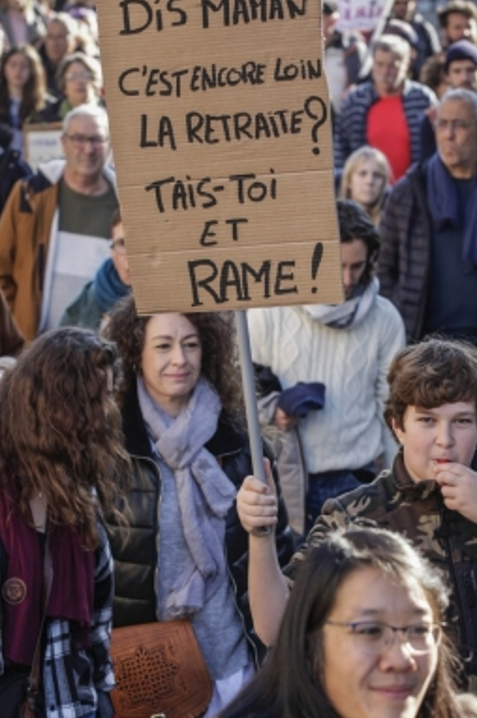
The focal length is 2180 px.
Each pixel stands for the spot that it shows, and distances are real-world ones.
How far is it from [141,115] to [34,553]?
3.00ft

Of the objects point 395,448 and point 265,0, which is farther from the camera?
point 395,448

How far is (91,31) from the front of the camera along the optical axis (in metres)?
14.5

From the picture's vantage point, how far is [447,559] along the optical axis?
418 cm

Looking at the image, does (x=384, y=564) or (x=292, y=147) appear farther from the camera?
(x=292, y=147)

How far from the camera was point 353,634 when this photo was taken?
3113mm

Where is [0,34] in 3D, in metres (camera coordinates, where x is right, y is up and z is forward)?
(-1.52, 2.07, 13.89)

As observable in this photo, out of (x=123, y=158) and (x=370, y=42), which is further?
(x=370, y=42)

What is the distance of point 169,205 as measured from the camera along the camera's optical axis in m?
4.44

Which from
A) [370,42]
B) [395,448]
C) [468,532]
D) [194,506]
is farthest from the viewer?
[370,42]

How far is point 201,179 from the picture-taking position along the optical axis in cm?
442

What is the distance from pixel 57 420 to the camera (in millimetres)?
4365

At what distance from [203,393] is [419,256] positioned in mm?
2812

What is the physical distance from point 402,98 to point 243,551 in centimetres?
591

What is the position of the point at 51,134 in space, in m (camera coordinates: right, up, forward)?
(-0.89, 1.07, 10.37)

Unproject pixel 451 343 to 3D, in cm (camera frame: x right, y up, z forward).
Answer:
(44, 3, 448)

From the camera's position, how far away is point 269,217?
174 inches

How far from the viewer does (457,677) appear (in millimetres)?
3922

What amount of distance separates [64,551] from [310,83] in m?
1.07

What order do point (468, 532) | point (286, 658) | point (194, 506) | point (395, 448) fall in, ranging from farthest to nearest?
1. point (395, 448)
2. point (194, 506)
3. point (468, 532)
4. point (286, 658)

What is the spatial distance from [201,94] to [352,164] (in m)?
4.38

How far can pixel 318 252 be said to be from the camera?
442cm

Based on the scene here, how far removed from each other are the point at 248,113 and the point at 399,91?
6.40m
